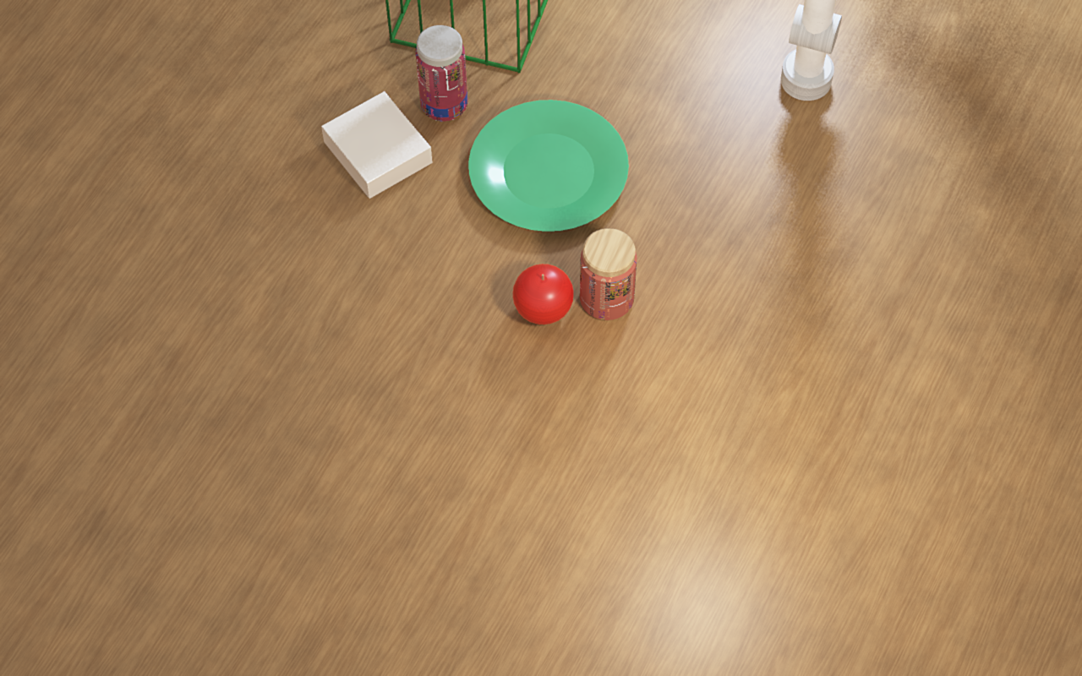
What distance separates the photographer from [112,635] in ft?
7.456

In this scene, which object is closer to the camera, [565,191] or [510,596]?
[510,596]

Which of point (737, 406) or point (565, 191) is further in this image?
point (565, 191)

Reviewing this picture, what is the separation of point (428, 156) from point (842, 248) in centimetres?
55.0

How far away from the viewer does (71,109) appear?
265.0cm

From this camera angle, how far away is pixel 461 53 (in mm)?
2548

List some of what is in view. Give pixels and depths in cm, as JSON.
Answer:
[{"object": "box", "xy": [377, 144], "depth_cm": 257.3}, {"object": "plate", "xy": [549, 165], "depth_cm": 259.5}]

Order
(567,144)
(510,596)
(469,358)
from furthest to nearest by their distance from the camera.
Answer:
1. (567,144)
2. (469,358)
3. (510,596)

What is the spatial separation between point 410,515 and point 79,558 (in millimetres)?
390

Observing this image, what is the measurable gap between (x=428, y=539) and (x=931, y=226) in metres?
0.773

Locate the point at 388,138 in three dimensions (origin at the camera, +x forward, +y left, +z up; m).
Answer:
(2.579, 0.199, 0.261)

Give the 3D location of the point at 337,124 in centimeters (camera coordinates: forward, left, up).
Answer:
(259.0, 26.6, 28.0)

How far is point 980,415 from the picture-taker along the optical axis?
2410 millimetres

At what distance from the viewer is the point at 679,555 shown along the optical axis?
231.9 centimetres

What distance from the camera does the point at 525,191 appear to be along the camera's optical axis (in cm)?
257.5

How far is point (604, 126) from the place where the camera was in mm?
2611

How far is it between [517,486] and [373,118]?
553 millimetres

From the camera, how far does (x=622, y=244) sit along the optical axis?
7.871ft
